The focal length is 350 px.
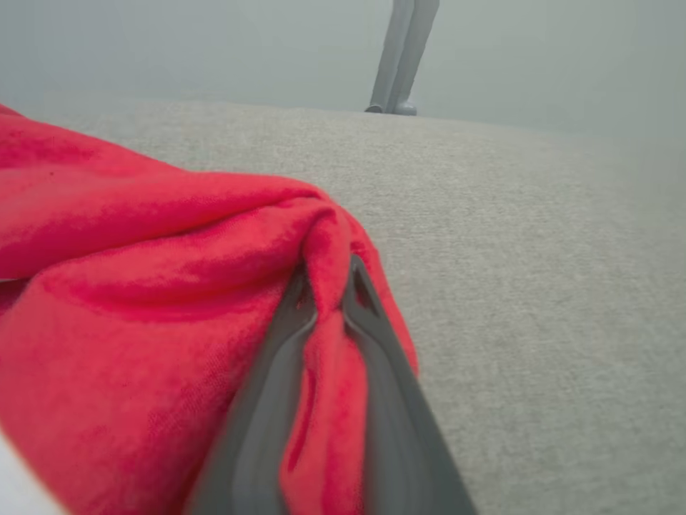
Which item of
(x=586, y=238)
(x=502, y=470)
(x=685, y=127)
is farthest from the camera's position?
(x=685, y=127)

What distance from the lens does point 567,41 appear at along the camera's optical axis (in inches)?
22.23

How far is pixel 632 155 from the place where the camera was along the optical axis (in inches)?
12.25

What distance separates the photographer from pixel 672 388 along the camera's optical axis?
14.5 centimetres

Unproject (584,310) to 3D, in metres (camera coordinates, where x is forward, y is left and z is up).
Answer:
(0.163, -0.108, -0.024)

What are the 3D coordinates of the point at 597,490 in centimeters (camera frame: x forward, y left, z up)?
(11.4, -8.1, -7.4)

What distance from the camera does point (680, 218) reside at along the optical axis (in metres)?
0.242

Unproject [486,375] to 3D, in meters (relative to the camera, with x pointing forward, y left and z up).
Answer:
(0.133, -0.053, -0.043)

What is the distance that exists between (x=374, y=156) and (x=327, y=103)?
389 millimetres

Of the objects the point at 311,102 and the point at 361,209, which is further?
the point at 311,102

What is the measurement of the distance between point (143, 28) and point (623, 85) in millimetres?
808

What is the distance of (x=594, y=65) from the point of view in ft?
1.985

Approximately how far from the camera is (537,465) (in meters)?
0.115

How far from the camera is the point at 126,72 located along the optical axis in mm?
473

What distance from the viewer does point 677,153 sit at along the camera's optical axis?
34.1cm

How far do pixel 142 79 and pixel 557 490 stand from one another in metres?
0.621

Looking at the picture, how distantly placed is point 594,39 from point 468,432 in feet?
2.350

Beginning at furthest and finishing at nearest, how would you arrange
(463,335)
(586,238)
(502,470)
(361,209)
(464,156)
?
(464,156) → (586,238) → (361,209) → (463,335) → (502,470)

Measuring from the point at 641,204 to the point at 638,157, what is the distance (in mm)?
101

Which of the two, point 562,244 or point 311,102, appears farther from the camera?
point 311,102

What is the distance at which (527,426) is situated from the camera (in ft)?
0.403

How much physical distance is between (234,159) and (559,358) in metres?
0.181

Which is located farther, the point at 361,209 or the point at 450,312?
the point at 361,209
